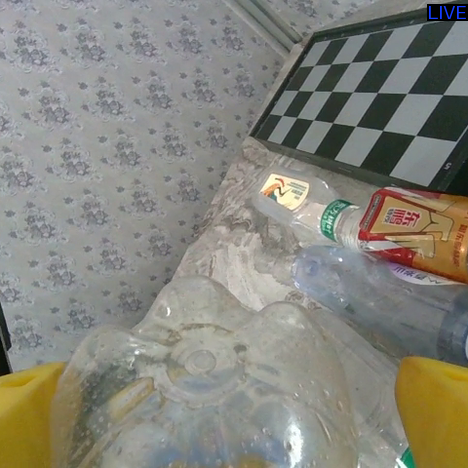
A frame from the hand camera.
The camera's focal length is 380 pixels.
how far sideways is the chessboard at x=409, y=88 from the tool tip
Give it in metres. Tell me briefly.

Best guess: 0.162 m right.

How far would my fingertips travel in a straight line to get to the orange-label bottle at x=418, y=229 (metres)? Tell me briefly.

I'd put it at 0.209 m.

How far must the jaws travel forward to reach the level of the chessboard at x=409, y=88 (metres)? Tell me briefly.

I'd say 0.306 m.

